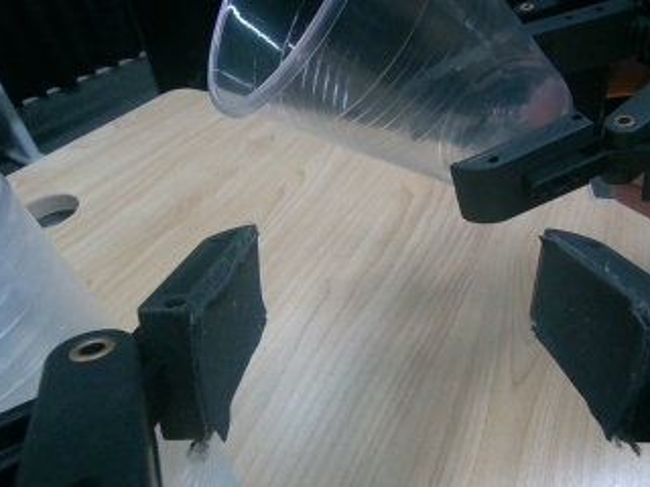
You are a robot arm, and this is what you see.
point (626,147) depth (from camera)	114 millimeters
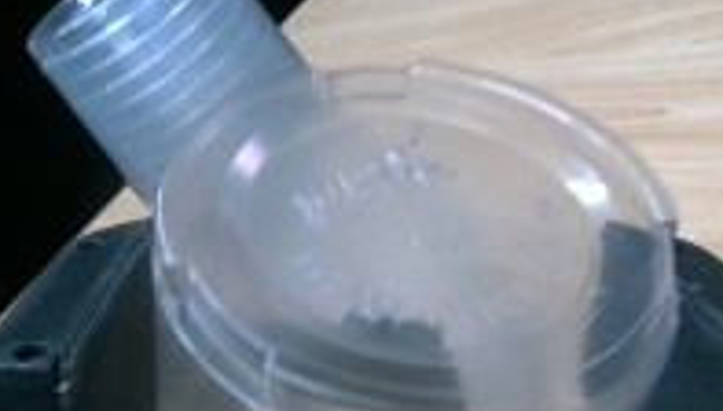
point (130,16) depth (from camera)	172 millimeters
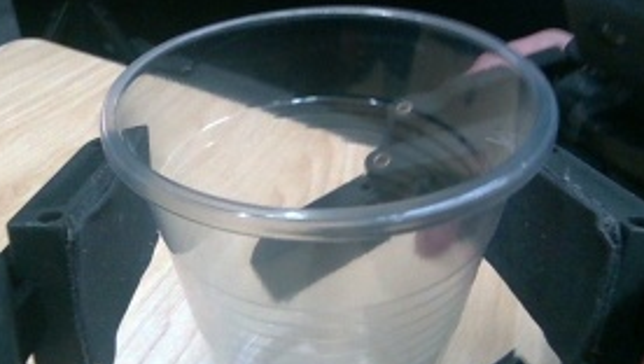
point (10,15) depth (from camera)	1813 millimeters
